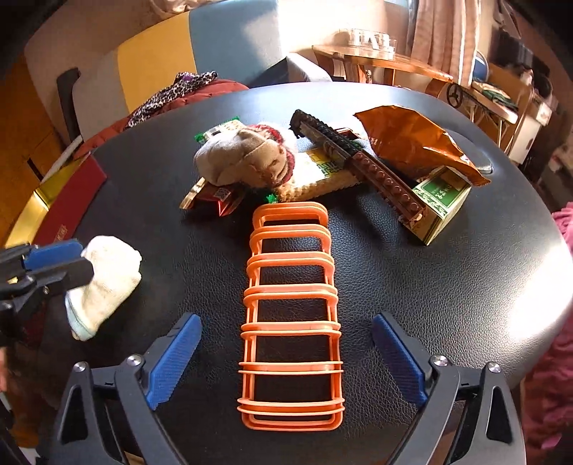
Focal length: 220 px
Let's figure out how wide the orange plastic rack is. In millimeters, please. Leave out the unit.
47

Based on this photo, what's the distance between the green box at <444, 191> and the orange plastic rack at <251, 409>? In millimeters, please. Leave out the unit.
184

Next: the green box or the orange plastic rack, which is closer to the camera?
orange plastic rack

